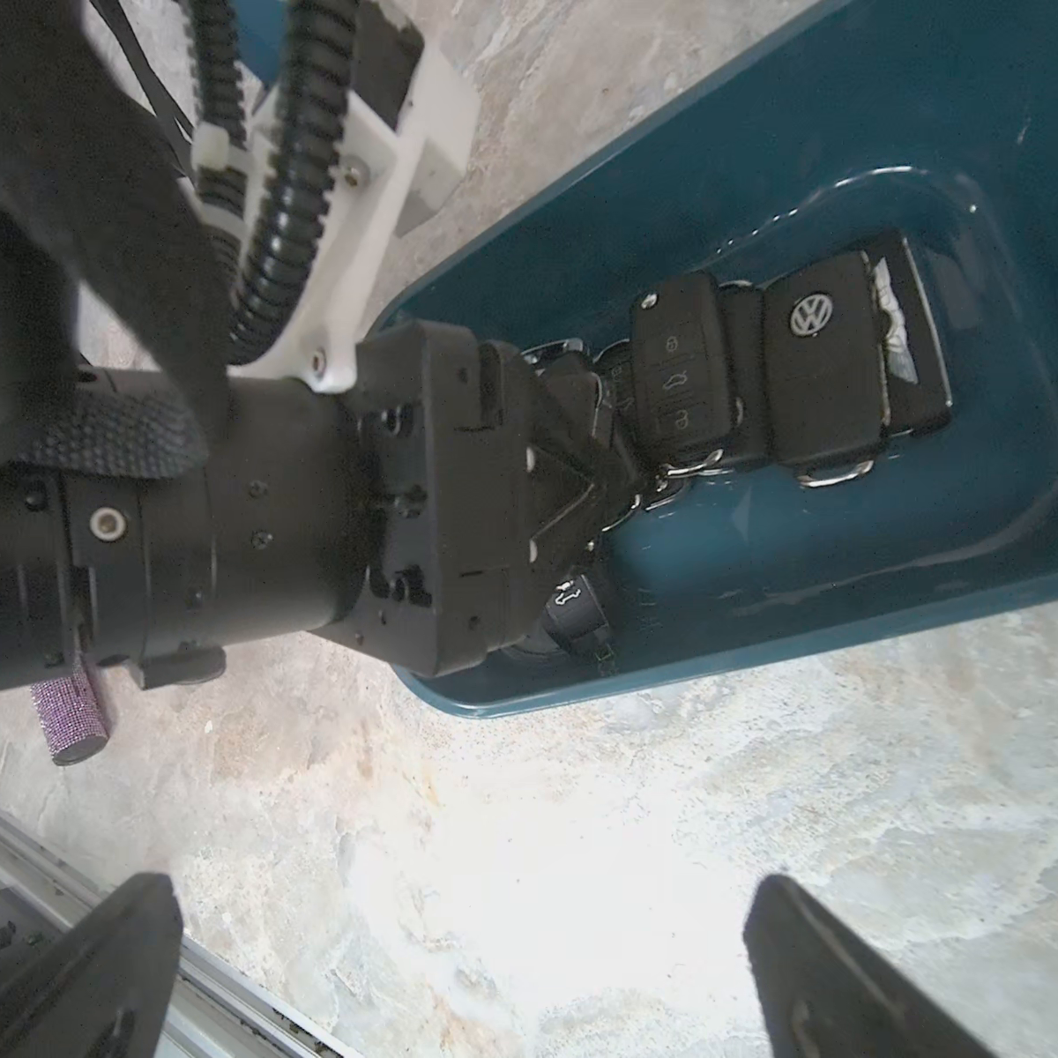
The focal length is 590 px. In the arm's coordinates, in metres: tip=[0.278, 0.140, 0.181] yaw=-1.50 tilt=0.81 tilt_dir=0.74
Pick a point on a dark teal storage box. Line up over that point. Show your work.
Dark teal storage box: pixel (984, 126)
Going straight down, the gripper lands at: (694, 744)
Gap right in the image ≈ 0.099 m
Gap up in the image ≈ 0.185 m
Image right, in the arm's axes = (cos(yaw), sin(yaw)) = (cos(-1.50), sin(-1.50)) = (0.071, -0.997)
Image up, in the arm's axes = (-sin(yaw), cos(yaw)) = (0.997, 0.071)
Move = gap right × image right + gap up × image up = 0.099 × (0.071, -0.997) + 0.185 × (0.997, 0.071) = (0.191, -0.086) m
New position = tip + move = (0.278, 0.140) + (0.191, -0.086) = (0.469, 0.054) m
Distance to move = √(0.191² + (-0.086)²) = 0.209 m
Already lined up (within 0.02 m)? 0.209 ≥ 0.02, so no
